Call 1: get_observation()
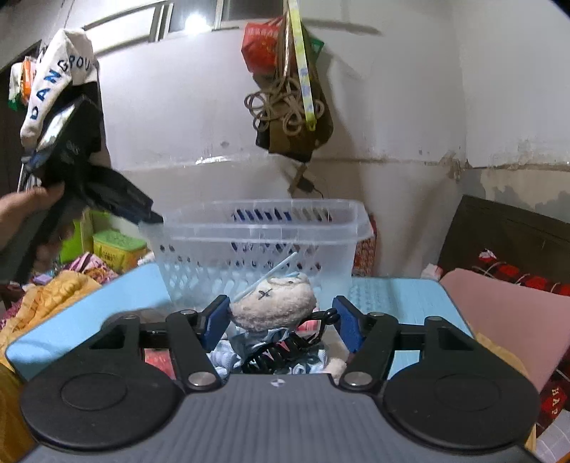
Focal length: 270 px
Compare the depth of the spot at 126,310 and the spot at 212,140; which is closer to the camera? The spot at 126,310
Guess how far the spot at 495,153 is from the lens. Approx. 86.1 centimetres
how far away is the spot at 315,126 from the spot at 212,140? Approx. 50.4 centimetres
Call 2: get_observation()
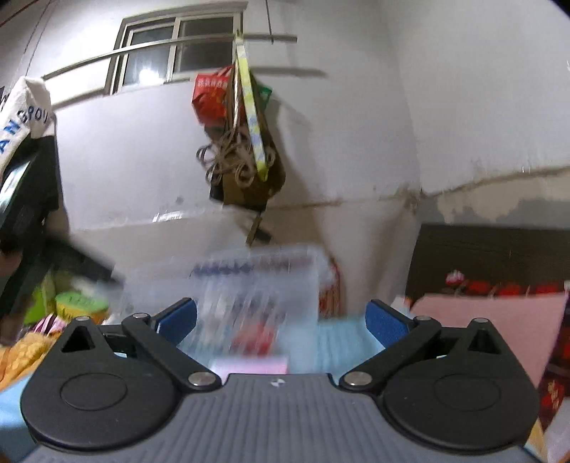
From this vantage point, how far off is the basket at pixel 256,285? Approx. 22.9 centimetres
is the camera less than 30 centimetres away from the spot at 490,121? No
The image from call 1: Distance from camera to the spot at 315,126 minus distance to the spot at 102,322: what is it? Approx. 54.9 centimetres
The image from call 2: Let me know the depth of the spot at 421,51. Approx. 101.6 centimetres
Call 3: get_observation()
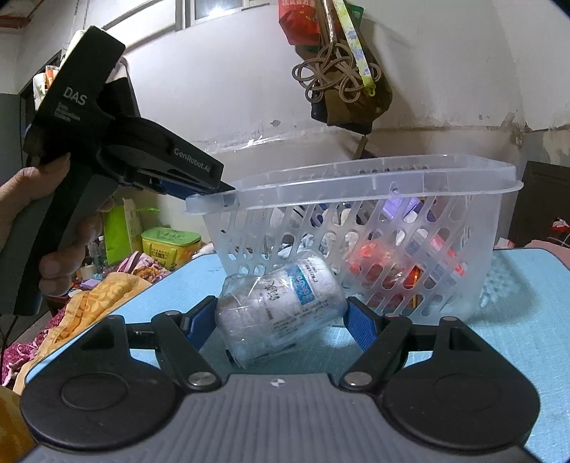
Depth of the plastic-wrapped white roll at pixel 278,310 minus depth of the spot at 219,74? Approx. -87.2 centimetres
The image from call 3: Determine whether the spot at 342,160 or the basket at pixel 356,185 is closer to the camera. The basket at pixel 356,185
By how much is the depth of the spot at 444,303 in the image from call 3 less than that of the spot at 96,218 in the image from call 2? 86.6 centimetres
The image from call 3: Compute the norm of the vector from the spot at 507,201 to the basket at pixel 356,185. Approx. 125.6 centimetres
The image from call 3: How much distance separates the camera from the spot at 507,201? Approx. 89.5 centimetres
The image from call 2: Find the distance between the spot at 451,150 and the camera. Approx. 99.4 centimetres
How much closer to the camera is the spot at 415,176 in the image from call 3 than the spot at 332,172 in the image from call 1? 100.5 centimetres
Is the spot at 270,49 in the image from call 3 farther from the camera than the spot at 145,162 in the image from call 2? No
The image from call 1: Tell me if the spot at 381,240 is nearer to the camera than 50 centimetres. No
